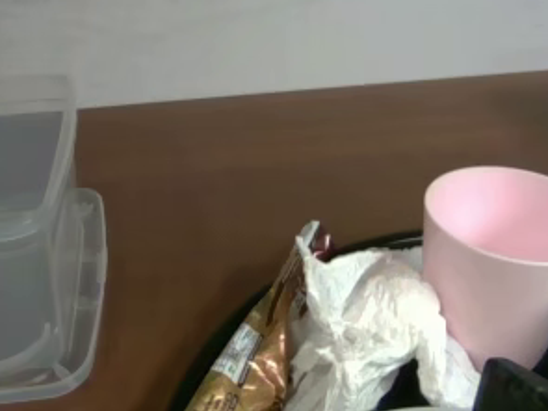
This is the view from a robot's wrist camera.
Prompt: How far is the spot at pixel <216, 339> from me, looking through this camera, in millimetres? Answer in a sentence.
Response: Seen from the camera, the spot at pixel <216, 339> lies at a depth of 313 millimetres.

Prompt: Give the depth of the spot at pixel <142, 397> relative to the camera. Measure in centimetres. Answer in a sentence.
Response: From where the picture was taken, the spot at pixel <142, 397> is about 30.4 centimetres away.

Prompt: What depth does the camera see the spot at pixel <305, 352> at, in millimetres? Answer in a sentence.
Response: The spot at pixel <305, 352> lies at roughly 288 millimetres from the camera.

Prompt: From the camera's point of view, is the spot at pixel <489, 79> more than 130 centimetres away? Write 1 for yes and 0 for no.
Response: 0

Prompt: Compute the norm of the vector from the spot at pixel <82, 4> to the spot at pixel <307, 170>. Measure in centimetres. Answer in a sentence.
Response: Going straight from the spot at pixel <82, 4> to the spot at pixel <307, 170> covers 27.6 centimetres.

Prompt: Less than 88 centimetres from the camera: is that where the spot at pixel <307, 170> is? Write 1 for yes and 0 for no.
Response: 1

